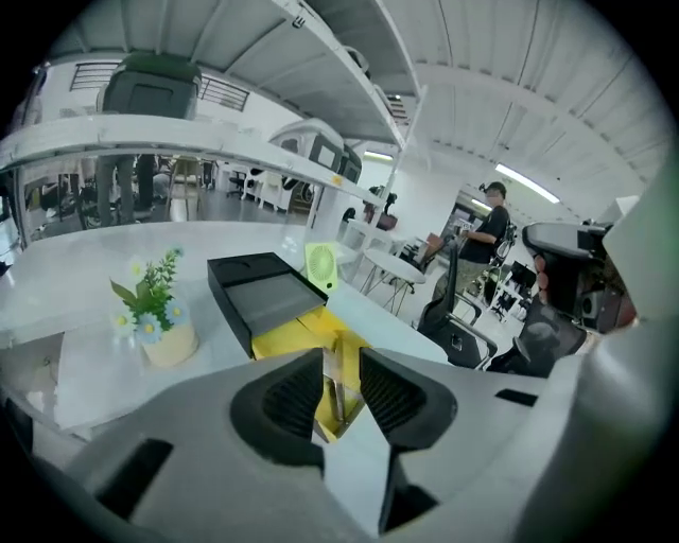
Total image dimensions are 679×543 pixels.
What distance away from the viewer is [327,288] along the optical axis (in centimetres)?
53.8

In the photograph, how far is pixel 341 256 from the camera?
41.43 inches

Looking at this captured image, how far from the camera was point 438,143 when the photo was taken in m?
2.608

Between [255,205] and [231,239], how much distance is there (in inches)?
131.46

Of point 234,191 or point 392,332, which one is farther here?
point 234,191

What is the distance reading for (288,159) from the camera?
403 millimetres

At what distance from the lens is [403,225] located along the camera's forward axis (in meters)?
4.713

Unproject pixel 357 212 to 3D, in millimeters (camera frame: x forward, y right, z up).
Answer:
(5140, 621, 1913)

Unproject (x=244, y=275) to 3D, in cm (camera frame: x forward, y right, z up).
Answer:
(35.1, -22.5, -1.3)

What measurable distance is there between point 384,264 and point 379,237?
76.9cm

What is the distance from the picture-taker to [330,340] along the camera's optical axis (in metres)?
0.358

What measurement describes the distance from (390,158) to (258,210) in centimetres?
398.2

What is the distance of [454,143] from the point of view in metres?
2.311

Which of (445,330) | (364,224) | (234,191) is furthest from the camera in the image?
(234,191)

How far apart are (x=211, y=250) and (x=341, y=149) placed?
2.652 ft

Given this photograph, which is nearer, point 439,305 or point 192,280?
point 192,280

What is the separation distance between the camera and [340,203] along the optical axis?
1435mm

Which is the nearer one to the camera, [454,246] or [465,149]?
[454,246]

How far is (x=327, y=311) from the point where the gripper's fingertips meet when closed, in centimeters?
28.6

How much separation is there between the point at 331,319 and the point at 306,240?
0.795 metres

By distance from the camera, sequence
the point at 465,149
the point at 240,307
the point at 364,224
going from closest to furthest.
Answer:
1. the point at 240,307
2. the point at 364,224
3. the point at 465,149

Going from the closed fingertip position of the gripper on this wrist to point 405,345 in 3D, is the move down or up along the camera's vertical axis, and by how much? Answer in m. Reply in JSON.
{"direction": "down", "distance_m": 0.169}

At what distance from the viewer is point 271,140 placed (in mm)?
656

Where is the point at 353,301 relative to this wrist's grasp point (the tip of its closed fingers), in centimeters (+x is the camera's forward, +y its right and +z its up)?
(43.7, 4.6, -5.8)

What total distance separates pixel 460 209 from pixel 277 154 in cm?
615.9

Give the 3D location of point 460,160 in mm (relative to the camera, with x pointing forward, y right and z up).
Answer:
(2505, 2605, 2327)

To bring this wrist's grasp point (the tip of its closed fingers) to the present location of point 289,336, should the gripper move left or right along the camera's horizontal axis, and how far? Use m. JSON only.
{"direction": "left", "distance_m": 0.116}
